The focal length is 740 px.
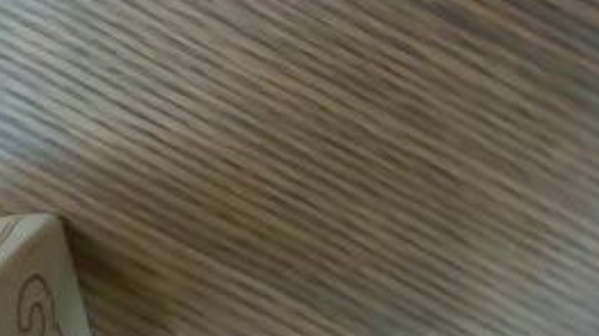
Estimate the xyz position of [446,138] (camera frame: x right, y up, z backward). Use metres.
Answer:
(0.021, 0.004, -0.106)

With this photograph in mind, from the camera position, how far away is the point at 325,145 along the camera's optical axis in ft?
0.358

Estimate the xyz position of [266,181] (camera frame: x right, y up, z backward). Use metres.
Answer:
(-0.005, -0.002, -0.112)

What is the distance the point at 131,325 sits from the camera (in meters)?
0.125

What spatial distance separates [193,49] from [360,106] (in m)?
0.025

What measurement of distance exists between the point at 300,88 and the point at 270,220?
22 millimetres

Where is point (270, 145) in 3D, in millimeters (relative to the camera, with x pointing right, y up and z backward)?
(-4, 4, -110)

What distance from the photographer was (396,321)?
118 mm

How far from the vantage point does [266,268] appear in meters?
0.118

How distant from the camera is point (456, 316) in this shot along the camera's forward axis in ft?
0.381

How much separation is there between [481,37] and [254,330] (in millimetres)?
58

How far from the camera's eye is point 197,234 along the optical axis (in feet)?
0.384

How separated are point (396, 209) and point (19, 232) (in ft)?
0.190

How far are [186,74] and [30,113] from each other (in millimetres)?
27

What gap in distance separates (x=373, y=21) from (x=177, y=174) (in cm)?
3.8

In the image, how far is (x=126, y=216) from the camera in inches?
4.63

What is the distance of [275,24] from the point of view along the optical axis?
0.341 ft

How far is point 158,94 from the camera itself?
4.33 inches
